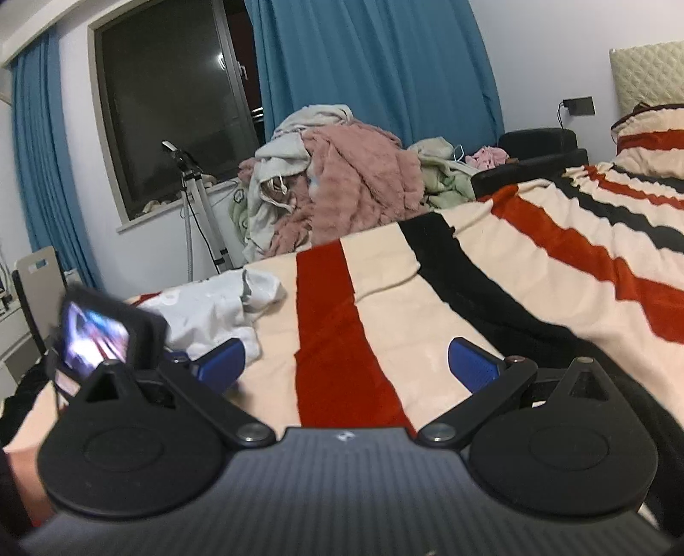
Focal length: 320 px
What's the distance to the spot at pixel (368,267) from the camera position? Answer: It's roughly 20.4 in from the lens.
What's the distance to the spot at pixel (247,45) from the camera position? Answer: It's roughly 58.2 in from the lens.
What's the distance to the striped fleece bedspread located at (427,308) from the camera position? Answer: It's roughly 15.2 in from the lens.
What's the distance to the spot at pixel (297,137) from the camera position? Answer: It's roughly 46.2 in from the lens.
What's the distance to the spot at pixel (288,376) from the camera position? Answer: It's roughly 12.1 in from the lens.
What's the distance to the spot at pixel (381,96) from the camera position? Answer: It's roughly 61.3 in from the lens.
